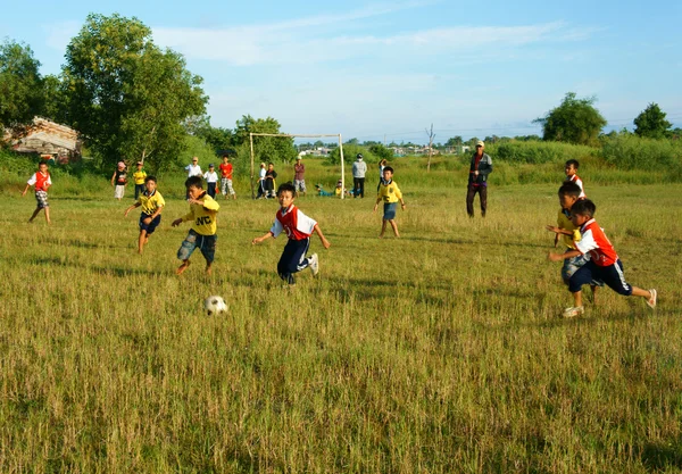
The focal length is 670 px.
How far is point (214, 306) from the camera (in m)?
7.594
